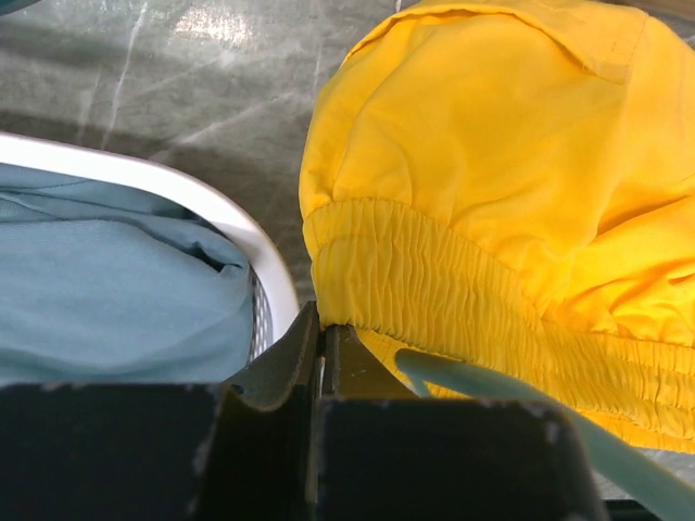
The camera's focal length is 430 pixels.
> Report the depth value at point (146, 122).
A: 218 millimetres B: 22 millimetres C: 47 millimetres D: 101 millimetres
A
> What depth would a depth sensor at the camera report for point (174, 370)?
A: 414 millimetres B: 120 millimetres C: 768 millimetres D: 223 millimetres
D
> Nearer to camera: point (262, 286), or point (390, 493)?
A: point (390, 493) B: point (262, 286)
A
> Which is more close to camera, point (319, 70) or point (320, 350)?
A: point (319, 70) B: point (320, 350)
B
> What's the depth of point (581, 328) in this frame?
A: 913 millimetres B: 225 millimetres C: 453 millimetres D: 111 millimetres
B
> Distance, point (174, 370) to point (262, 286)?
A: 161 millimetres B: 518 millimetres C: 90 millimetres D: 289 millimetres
C
